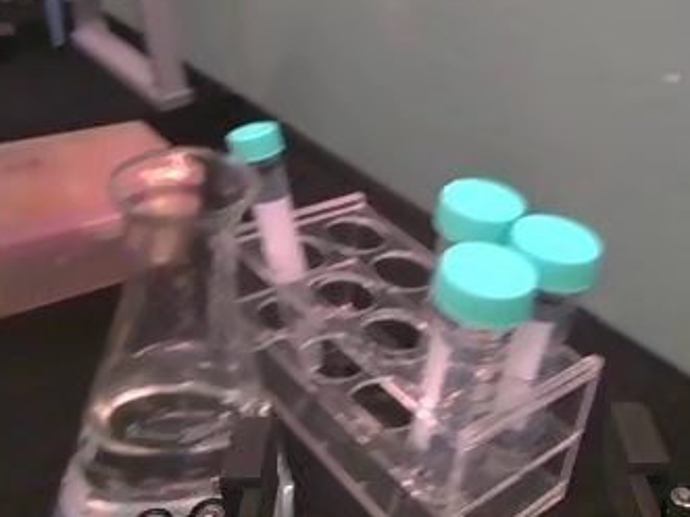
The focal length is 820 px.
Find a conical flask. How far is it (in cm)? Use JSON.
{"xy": [176, 376], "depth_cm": 26.1}
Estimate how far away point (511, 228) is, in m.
0.305
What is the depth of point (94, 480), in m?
0.264
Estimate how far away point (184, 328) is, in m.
0.256
